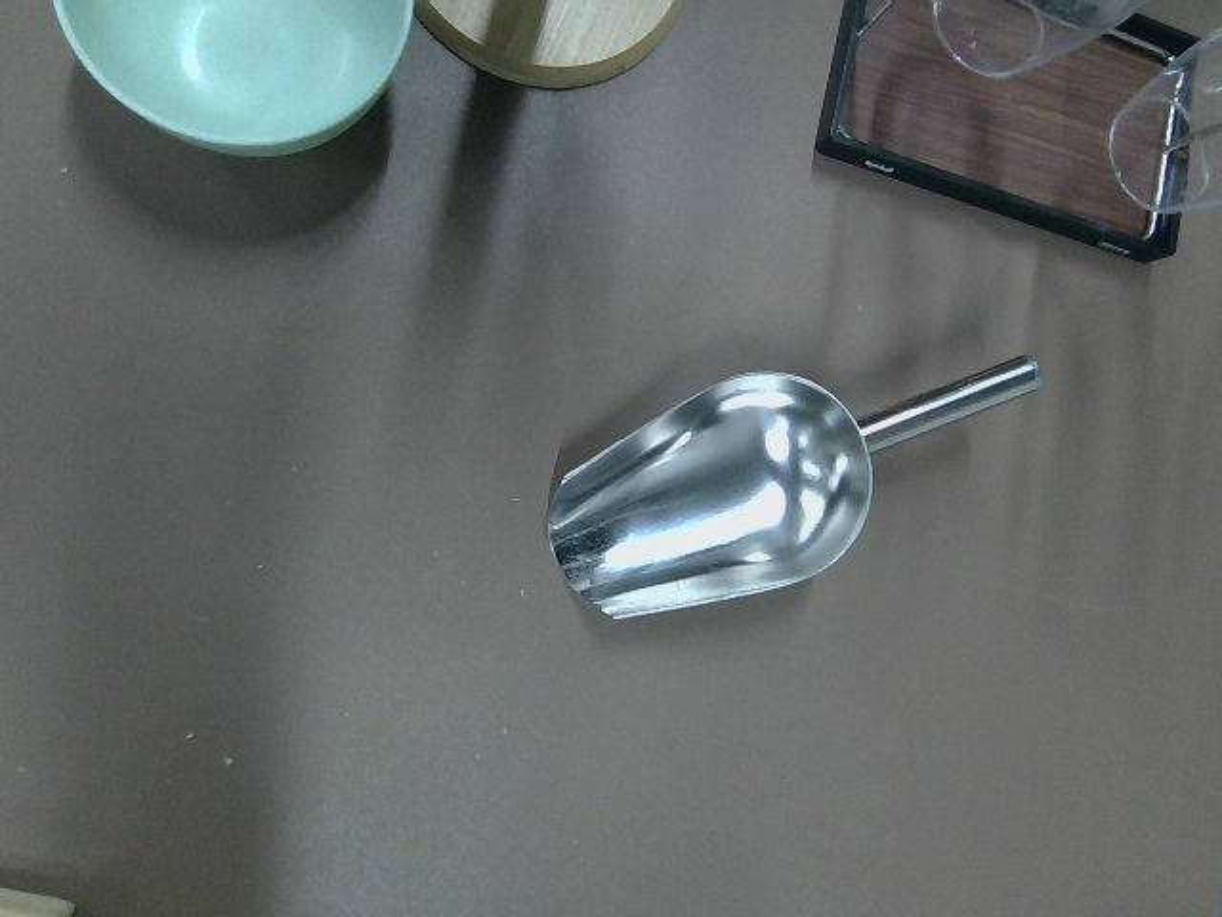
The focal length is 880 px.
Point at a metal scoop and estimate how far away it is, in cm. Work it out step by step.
Location: (736, 495)
Edge pixels: (776, 373), (820, 571)
Size in pixels = sqrt((820 - 776)**2 + (571 - 373)**2) = 203 px
True size ~ 9.3 cm
Distance = focal length * true size / size in pixels = 880 * 9.3 / 203 = 40.3 cm
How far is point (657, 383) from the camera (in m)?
0.430
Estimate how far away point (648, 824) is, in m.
0.414
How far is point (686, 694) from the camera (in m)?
0.422
